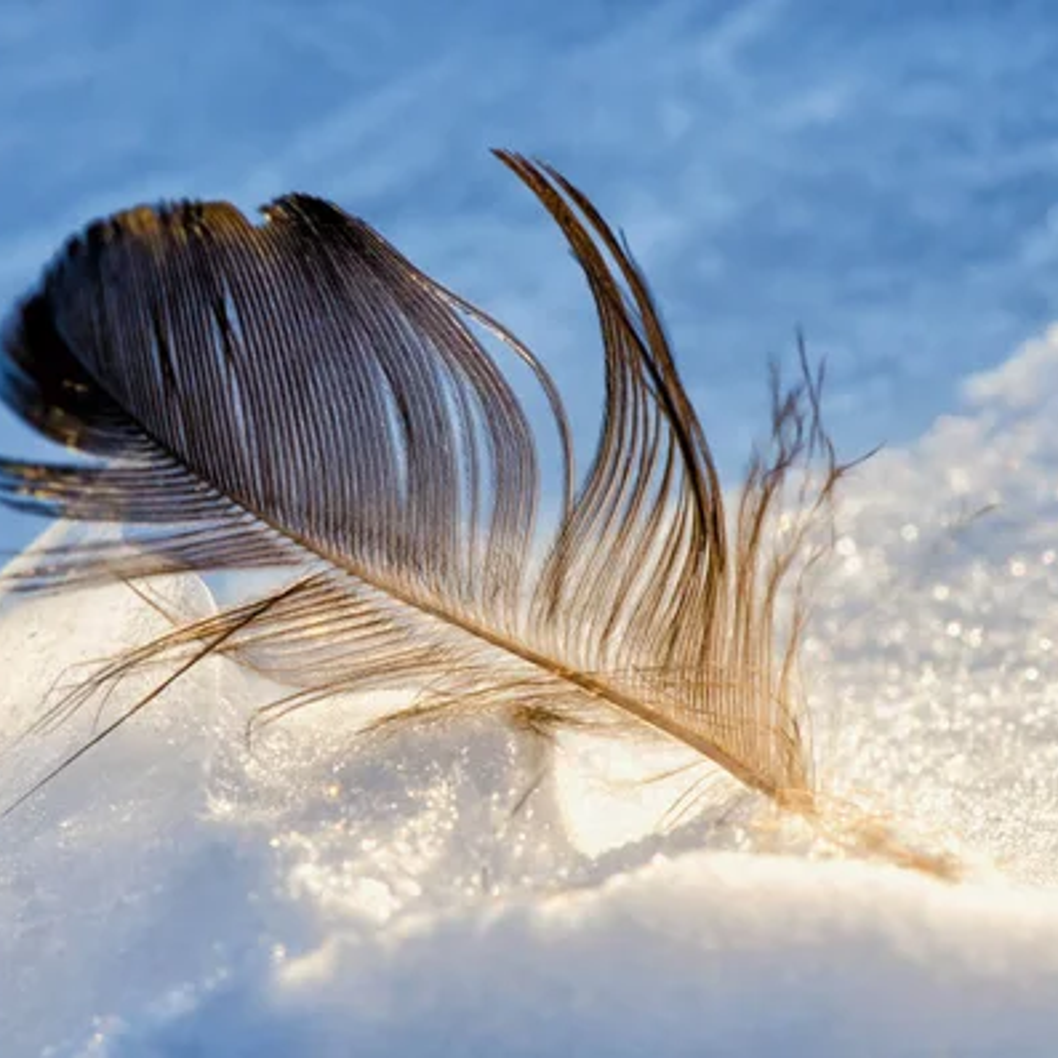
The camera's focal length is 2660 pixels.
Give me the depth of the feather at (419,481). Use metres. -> It's 0.166 metres away.
